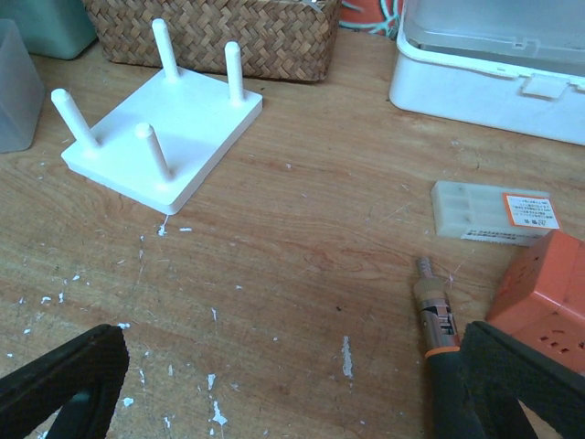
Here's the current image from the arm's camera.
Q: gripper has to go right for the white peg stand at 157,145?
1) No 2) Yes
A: 1) No
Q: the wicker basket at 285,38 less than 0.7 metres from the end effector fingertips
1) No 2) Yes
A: 2) Yes
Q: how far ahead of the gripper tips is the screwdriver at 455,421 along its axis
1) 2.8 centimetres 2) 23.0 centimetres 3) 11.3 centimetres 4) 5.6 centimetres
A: 4) 5.6 centimetres
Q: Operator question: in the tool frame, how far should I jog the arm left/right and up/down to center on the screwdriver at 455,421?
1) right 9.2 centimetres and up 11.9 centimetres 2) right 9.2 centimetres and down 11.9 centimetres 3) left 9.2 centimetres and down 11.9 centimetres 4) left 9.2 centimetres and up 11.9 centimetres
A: 2) right 9.2 centimetres and down 11.9 centimetres
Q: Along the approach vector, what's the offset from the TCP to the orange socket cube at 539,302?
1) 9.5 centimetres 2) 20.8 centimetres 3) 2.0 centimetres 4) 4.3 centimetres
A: 1) 9.5 centimetres
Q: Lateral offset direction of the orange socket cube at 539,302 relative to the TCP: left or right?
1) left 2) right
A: 2) right
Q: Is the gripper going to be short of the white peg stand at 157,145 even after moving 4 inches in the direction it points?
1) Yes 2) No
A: 1) Yes
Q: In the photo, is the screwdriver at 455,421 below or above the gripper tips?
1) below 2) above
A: 1) below
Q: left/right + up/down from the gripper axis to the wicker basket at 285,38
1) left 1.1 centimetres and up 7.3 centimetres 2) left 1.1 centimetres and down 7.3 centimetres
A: 1) left 1.1 centimetres and up 7.3 centimetres
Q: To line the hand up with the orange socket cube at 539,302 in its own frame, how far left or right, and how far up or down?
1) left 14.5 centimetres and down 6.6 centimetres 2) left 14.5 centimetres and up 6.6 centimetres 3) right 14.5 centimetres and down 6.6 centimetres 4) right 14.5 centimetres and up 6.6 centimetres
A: 3) right 14.5 centimetres and down 6.6 centimetres
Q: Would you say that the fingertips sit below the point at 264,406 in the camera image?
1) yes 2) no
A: 2) no
